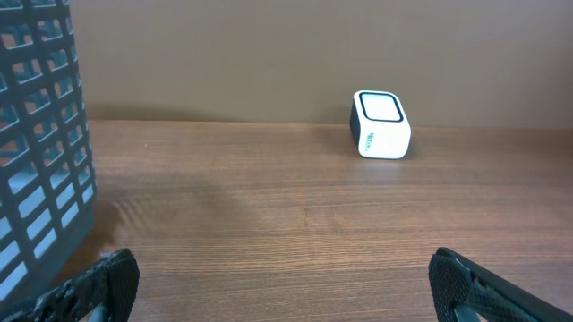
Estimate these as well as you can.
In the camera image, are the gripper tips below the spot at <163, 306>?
no

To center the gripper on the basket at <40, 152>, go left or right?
left

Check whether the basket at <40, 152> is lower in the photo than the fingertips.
no

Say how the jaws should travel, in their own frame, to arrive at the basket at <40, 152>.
left by 7.8 inches, then down by 0.9 inches, then forward by 5.5 inches

